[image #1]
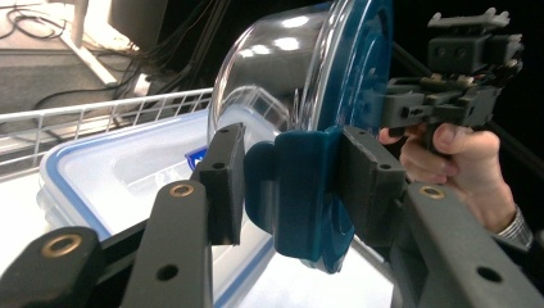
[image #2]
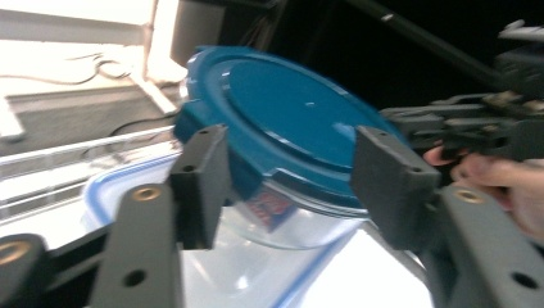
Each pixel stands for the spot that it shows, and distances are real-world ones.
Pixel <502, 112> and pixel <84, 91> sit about 1860 mm from each other.
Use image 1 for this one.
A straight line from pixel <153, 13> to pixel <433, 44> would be 1713 mm long.
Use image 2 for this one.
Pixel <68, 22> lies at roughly 1260 mm from the camera.
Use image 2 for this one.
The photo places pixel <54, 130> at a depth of 1285 mm.
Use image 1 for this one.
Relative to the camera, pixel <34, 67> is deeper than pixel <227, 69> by 1206 mm.
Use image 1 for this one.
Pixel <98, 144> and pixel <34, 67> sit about 1666 mm from each other.
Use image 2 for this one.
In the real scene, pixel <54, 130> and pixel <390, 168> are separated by 1597 mm, point to point.
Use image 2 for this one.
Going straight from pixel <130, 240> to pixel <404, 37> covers 1202 mm.
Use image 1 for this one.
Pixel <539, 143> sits 1025 mm from the camera.
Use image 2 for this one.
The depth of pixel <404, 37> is 1038 mm.
